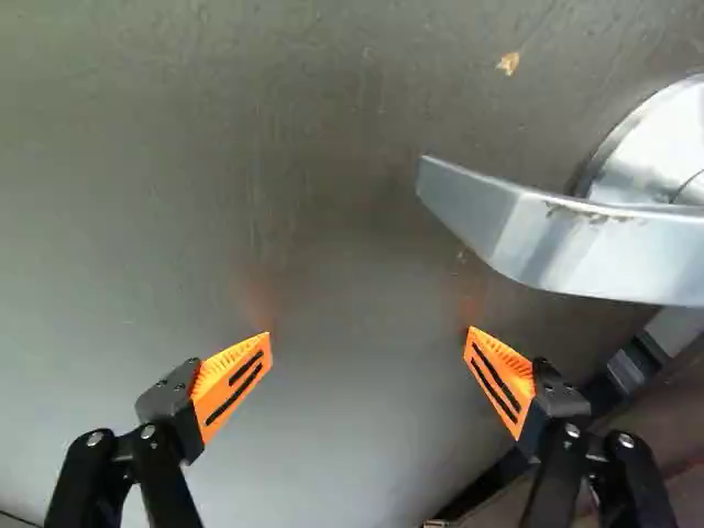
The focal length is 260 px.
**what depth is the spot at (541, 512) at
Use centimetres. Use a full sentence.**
In this image, the depth of the spot at (541, 512) is roughly 7.8 cm.

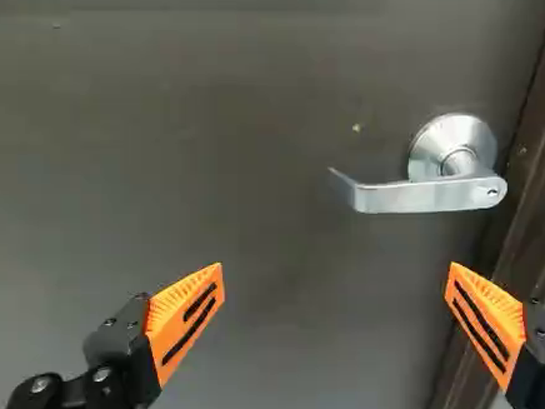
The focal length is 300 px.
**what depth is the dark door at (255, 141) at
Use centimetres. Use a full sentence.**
In this image, the depth of the dark door at (255, 141) is roughly 27.2 cm.

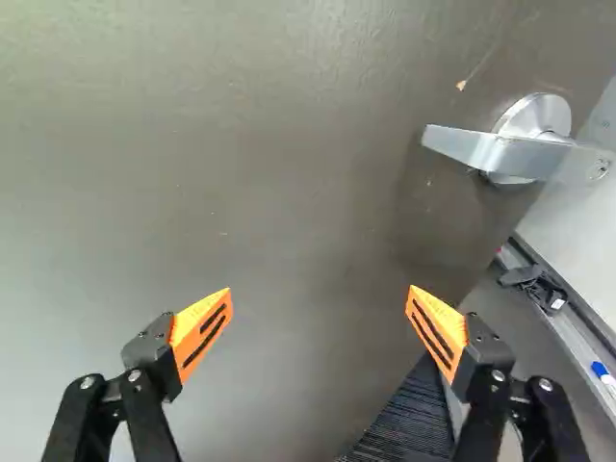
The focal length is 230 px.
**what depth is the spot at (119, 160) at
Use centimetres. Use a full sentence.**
In this image, the depth of the spot at (119, 160) is roughly 20.1 cm.

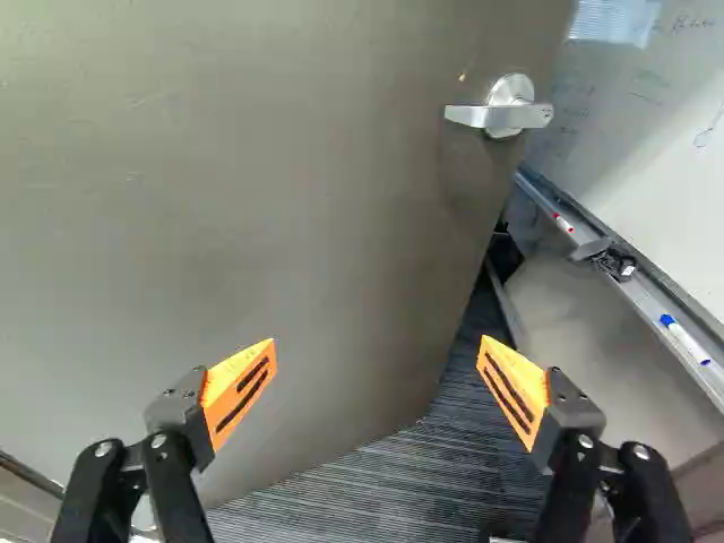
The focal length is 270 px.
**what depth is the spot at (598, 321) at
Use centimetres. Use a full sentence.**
In this image, the depth of the spot at (598, 321) is roughly 95.0 cm.

